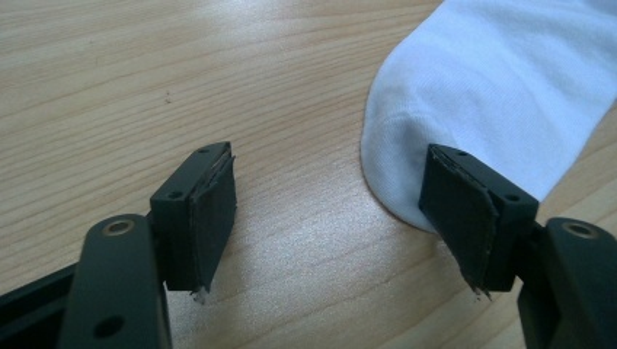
1. Work out how far pixel column 246, row 231 is from the camera's viewpoint. No need to be exact. Spell it out.
One hundred two millimetres
2. I'd like the distance from the camera to pixel column 418, row 153. No need to be exact. Spell it out.
One hundred millimetres
3. Who's closer to the camera, pixel column 287, row 22 or pixel column 236, row 224?
Pixel column 236, row 224
4. What's the distance from my viewpoint to pixel column 448, row 186? No need to be exact. Spell it out.
Eighty-three millimetres
5. Pixel column 448, row 186 and pixel column 131, row 185: distance? No need to be exact. Spell it out.
One hundred one millimetres
